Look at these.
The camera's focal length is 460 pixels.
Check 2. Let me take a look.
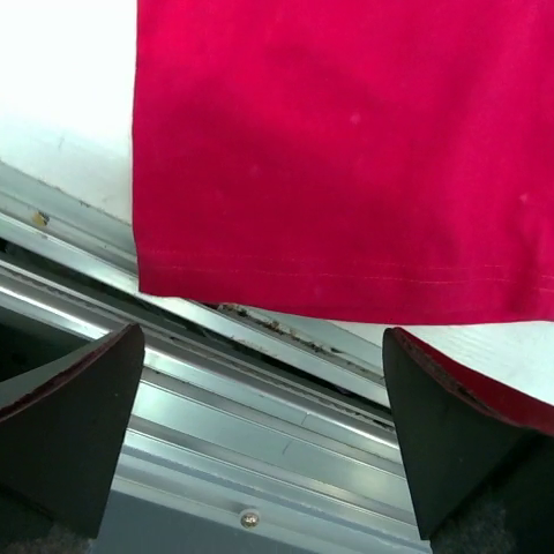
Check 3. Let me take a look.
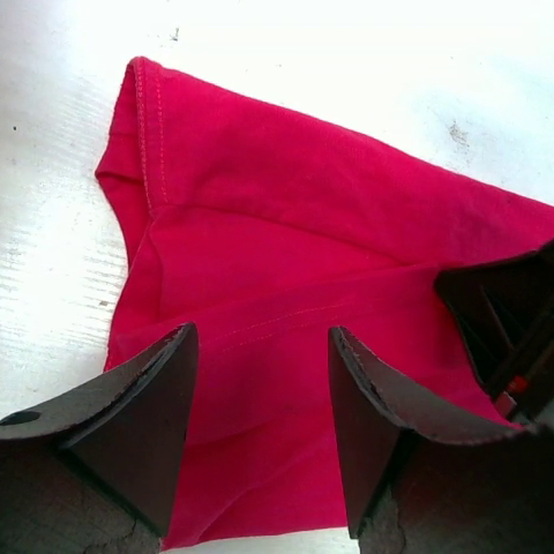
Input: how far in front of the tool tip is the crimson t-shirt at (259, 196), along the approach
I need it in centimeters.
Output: 9.4 cm
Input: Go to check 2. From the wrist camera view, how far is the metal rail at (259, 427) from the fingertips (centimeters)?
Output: 9.9 cm
